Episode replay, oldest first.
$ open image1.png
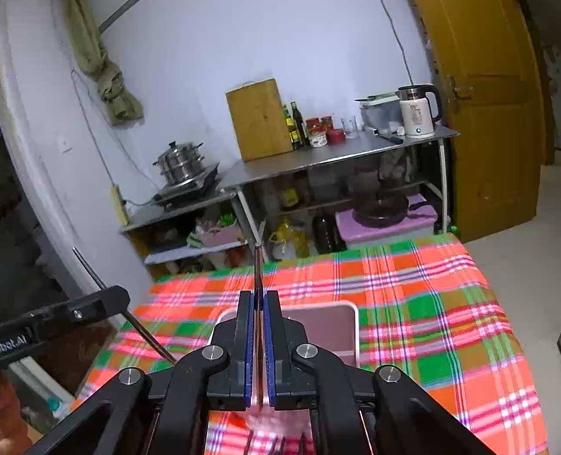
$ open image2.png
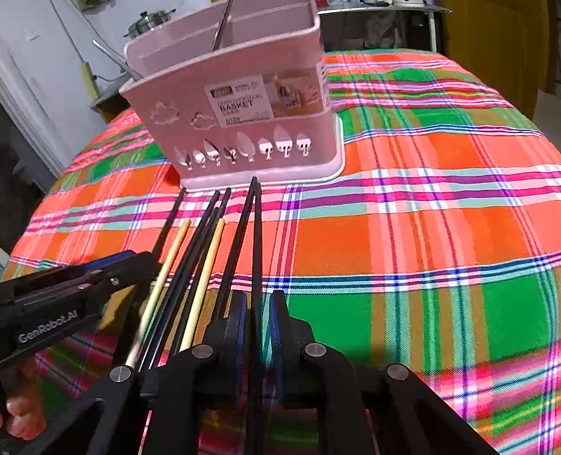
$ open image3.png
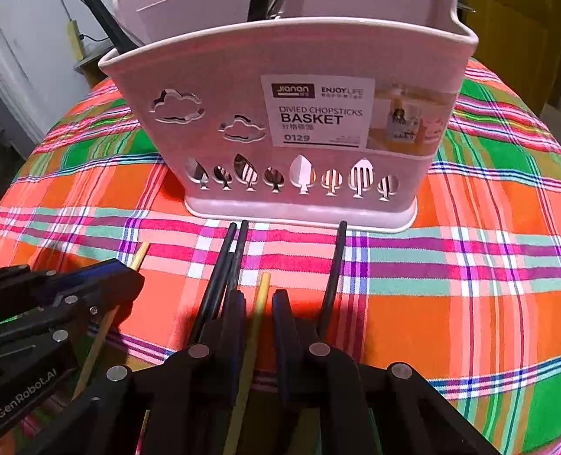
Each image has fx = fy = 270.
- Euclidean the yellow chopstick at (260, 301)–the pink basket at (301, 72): 0.10 m
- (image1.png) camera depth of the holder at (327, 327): 0.26 m
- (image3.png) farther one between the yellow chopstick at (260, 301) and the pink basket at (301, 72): the yellow chopstick
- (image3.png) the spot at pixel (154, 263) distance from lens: 0.14 m
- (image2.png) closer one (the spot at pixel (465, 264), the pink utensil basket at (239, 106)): the spot at pixel (465, 264)
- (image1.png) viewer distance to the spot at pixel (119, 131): 1.42 m
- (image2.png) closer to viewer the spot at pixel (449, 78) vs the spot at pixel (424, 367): the spot at pixel (424, 367)
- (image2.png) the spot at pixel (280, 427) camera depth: 0.10 m
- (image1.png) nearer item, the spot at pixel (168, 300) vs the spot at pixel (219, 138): the spot at pixel (168, 300)
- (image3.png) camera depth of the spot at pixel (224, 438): 0.09 m
